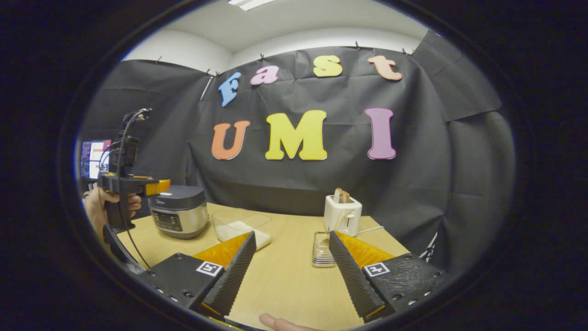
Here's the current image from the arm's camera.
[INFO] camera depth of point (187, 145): 38.6 in
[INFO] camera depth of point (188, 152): 39.2 in
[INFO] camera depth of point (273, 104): 32.8 in
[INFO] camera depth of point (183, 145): 37.1 in
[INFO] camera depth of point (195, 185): 41.4 in
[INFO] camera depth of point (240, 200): 37.5 in
